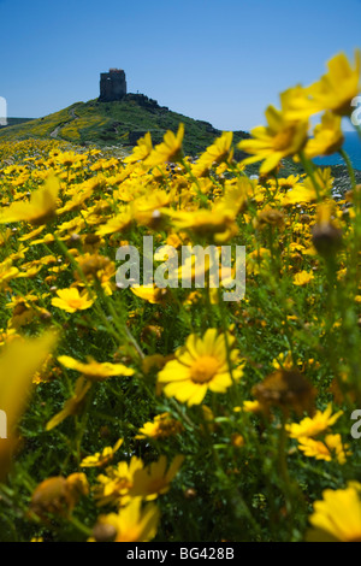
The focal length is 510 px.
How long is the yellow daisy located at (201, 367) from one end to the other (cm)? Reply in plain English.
close to 5.0 cm

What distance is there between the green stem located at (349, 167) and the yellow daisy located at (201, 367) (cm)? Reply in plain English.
I get 13.7 cm.

